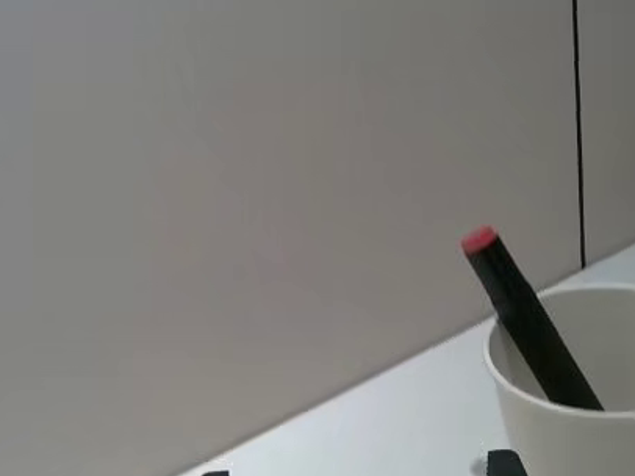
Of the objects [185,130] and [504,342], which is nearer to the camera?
[504,342]

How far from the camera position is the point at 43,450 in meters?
0.332

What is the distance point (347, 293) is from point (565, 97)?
0.217m

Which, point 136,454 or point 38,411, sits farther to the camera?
point 136,454

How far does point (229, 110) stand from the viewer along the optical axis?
33.8 centimetres

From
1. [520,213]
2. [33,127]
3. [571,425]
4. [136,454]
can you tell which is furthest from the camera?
[520,213]

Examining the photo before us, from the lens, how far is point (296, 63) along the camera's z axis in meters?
0.349

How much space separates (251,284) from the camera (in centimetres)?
36.9

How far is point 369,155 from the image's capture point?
385 millimetres

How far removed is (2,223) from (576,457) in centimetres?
27.1

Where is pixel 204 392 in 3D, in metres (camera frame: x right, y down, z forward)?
(-0.069, 0.094, 0.371)

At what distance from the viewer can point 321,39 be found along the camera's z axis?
35.1 cm

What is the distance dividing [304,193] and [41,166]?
0.469ft

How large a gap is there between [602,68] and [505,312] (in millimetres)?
298

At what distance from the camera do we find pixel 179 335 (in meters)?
0.355

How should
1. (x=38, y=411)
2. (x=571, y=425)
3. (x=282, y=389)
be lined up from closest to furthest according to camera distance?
(x=571, y=425) → (x=38, y=411) → (x=282, y=389)

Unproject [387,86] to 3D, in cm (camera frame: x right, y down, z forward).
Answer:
(4.2, -9.1, 37.9)

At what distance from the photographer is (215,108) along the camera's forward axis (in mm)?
334

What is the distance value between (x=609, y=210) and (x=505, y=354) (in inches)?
12.20

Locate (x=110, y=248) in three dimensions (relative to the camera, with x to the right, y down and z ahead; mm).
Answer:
(-108, 6, 325)

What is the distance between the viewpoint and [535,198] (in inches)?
18.12

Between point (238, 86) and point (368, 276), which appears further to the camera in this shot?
point (368, 276)

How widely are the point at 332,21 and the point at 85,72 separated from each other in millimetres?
136
